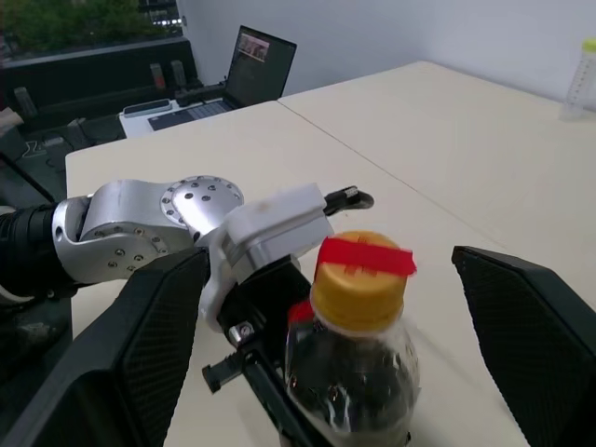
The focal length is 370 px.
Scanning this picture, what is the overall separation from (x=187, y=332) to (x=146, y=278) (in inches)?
0.71

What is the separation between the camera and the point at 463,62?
0.75 meters

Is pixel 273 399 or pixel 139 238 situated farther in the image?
pixel 139 238

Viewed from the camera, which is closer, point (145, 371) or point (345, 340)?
point (145, 371)

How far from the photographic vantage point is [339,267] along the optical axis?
108mm

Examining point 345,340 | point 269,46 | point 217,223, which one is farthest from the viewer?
point 269,46

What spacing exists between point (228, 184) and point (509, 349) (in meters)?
0.20

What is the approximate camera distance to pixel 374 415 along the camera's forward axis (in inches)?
4.79

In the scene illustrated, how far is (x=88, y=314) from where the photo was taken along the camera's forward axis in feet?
1.06

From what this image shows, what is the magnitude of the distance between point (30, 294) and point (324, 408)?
8.36 inches

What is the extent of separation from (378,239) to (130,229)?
16.0 cm

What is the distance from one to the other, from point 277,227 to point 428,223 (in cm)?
28.7

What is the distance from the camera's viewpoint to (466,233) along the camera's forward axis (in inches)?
14.60

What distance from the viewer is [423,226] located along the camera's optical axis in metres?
0.38

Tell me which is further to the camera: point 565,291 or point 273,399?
point 273,399

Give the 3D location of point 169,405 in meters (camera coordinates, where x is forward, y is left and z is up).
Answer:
(0.073, 0.025, -0.037)

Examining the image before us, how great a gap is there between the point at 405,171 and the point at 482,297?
40.8cm

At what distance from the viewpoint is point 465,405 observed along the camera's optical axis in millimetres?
236

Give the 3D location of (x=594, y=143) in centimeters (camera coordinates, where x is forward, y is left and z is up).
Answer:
(49.5, -41.2, 11.0)

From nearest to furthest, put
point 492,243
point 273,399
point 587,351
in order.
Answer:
point 587,351 → point 273,399 → point 492,243

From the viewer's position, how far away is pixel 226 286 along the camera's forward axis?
17.1 cm

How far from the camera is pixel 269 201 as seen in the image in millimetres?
148

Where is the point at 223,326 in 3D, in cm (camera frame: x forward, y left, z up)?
(18.3, 3.5, -5.1)
